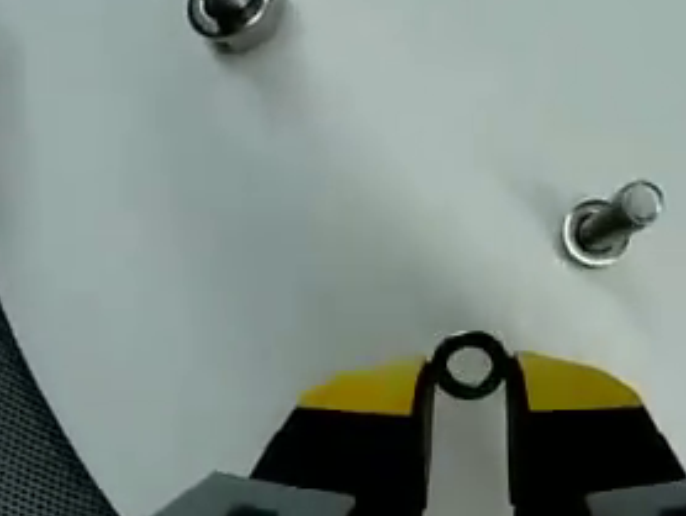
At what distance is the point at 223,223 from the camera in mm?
183

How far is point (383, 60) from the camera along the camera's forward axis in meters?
0.172

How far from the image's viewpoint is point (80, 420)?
0.195 metres

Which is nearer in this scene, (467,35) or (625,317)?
(625,317)

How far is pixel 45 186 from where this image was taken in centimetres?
21.1

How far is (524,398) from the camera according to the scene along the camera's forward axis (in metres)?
0.093

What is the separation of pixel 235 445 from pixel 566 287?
0.405 feet

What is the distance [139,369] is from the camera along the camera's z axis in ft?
0.616

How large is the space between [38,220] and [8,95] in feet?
0.258

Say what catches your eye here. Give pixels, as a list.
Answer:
- small metal washer [467, 366]
- thin threaded stud [610, 223]

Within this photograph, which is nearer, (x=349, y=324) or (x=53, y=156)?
(x=349, y=324)

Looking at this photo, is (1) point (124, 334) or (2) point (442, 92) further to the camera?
(1) point (124, 334)

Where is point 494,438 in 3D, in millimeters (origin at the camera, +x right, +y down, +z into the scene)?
(44, 58, 152)

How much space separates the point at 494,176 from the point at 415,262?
0.122 feet

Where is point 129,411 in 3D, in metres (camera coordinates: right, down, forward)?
(-0.085, 0.063, 0.188)

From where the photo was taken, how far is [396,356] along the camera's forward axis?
6.41 inches

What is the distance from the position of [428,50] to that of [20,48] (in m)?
0.222

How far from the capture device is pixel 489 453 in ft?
0.500
